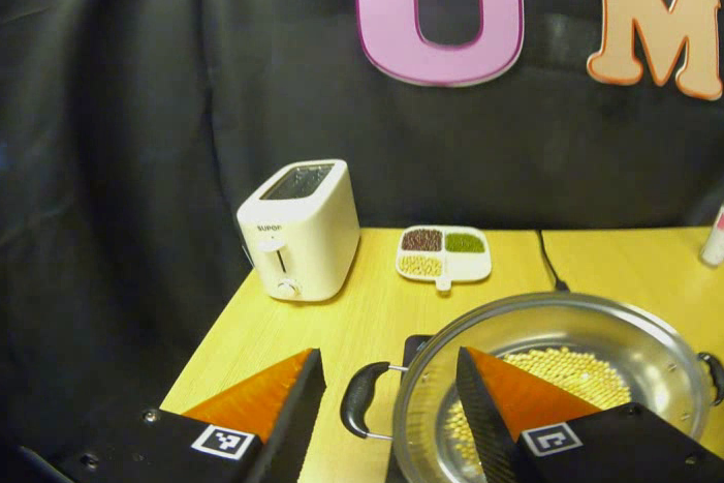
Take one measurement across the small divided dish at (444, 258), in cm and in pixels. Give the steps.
Actual span ≈ 16.1 cm
Opposite edges: (396, 258), (491, 258)
Span in the image = 491 − 396 = 95 px
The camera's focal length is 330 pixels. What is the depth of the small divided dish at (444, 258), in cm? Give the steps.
Depth = focal length × actual span / span in the image = 330 × 16.1 / 95 = 55.9 cm
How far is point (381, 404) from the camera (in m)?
0.30
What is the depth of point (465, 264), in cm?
52.1
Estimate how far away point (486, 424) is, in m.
0.09
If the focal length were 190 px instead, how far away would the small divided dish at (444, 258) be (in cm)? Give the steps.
Depth = focal length × actual span / span in the image = 190 × 16.1 / 95 = 32.2 cm
